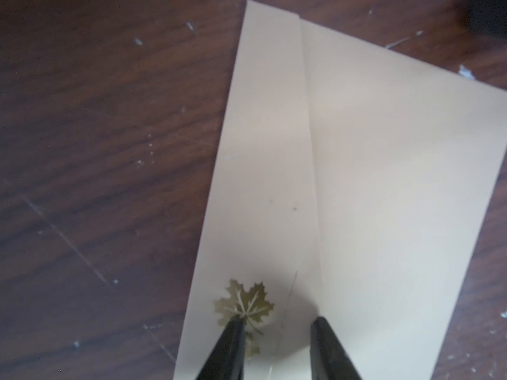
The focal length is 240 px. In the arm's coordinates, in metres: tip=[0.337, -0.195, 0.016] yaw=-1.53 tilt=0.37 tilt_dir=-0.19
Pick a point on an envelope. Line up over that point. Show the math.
Envelope: at (394, 177)
Going straight down, the gripper lands at: (275, 309)
Gap right in the picture ~ 0.047 m
Gap up in the picture ~ 0.049 m
Picture right, in the arm's axes = (cos(yaw), sin(yaw)) = (cos(-1.53), sin(-1.53)) = (0.041, -0.999)
Picture up, in the arm's axes = (-sin(yaw), cos(yaw)) = (0.999, 0.041)
Move = gap right * picture right + gap up * picture up = 0.047 * (0.041, -0.999) + 0.049 * (0.999, 0.041) = (0.051, -0.045) m
New position = tip + move = (0.337, -0.195) + (0.051, -0.045) = (0.388, -0.240) m
Distance to move = sqrt(0.051**2 + (-0.045)**2) = 0.068 m
Lined up before moving (within 0.02 m)? 0.068 >= 0.02, so no
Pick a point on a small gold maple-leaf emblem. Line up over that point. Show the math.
Small gold maple-leaf emblem: at (244, 305)
Going straight down, the gripper lands at: (275, 309)
Gap right in the picture ~ -0.012 m
Gap up in the picture ~ 0.003 m
Picture right, in the arm's axes = (cos(yaw), sin(yaw)) = (cos(-1.53), sin(-1.53)) = (0.041, -0.999)
Picture up, in the arm's axes = (-sin(yaw), cos(yaw)) = (0.999, 0.041)
Move = gap right * picture right + gap up * picture up = -0.012 * (0.041, -0.999) + 0.003 * (0.999, 0.041) = (0.003, 0.012) m
New position = tip + move = (0.337, -0.195) + (0.003, 0.012) = (0.340, -0.183) m
Distance to move = sqrt(0.003**2 + 0.012**2) = 0.012 m
Lined up before moving (within 0.02 m)? 0.012 < 0.02, so yes
